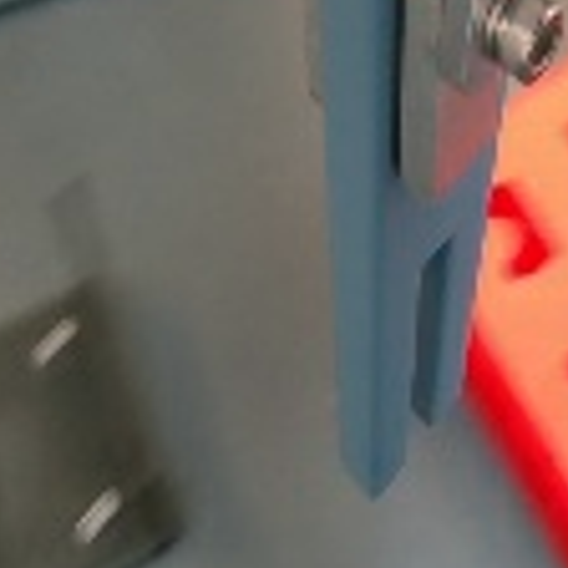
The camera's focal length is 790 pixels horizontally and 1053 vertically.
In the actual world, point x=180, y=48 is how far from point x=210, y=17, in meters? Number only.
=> 0.026
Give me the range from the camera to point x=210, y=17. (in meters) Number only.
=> 0.515
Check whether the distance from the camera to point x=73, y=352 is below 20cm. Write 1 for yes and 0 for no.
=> 0
